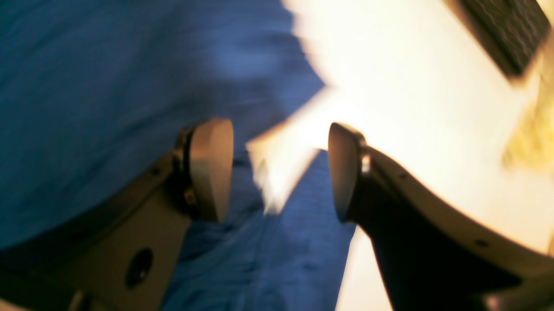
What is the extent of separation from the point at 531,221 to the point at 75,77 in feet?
1.85

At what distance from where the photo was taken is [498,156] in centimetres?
30.6

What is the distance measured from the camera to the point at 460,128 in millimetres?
289

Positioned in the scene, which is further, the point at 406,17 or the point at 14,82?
the point at 406,17

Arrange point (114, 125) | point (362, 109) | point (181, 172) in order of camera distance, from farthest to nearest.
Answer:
point (362, 109) > point (114, 125) > point (181, 172)

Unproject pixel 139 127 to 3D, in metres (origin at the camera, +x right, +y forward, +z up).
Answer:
(-0.108, 0.185, 0.022)

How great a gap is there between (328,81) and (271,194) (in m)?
0.13

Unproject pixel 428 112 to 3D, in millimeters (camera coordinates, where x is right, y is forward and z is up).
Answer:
(177, 277, 50)

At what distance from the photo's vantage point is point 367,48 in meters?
0.25

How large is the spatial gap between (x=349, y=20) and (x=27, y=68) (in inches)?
11.46

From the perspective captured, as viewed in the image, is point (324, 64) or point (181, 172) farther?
point (324, 64)

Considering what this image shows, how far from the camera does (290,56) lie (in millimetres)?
236

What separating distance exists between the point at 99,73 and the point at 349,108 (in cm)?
23.4

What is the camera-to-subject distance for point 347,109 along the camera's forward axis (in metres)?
0.25

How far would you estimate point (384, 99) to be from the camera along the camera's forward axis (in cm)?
26.3

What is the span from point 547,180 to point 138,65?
53.2 cm

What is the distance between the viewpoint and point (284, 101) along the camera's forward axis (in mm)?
239

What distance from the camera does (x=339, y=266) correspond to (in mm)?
265

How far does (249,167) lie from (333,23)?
0.17 m

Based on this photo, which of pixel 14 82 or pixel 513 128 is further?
pixel 513 128

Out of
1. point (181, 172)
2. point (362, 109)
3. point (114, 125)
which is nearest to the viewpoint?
point (181, 172)

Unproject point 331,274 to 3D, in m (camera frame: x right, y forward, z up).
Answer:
(0.060, 0.261, -0.131)

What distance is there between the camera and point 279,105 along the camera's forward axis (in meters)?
0.24
